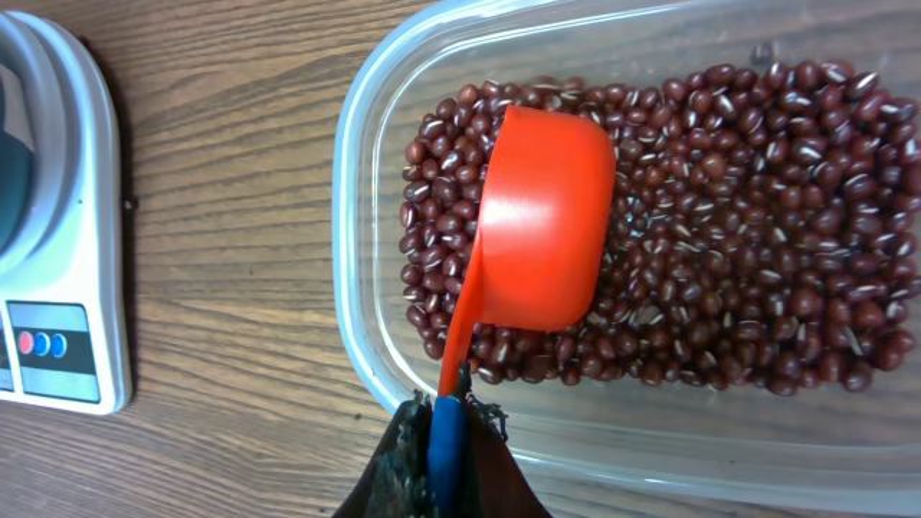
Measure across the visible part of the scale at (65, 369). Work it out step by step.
Actual size ≈ 20.5 cm
Edge pixels: (65, 30), (65, 409)
Size in the image = 409 - 30 = 379 px
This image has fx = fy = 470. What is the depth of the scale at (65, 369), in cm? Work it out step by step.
Depth = focal length × actual size / size in the image = 470 × 20.5 / 379 = 25.4 cm
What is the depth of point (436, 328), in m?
0.15
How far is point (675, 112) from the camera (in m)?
0.14
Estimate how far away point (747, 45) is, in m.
0.16
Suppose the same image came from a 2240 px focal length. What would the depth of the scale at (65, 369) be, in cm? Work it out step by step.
Depth = focal length × actual size / size in the image = 2240 × 20.5 / 379 = 121.2 cm
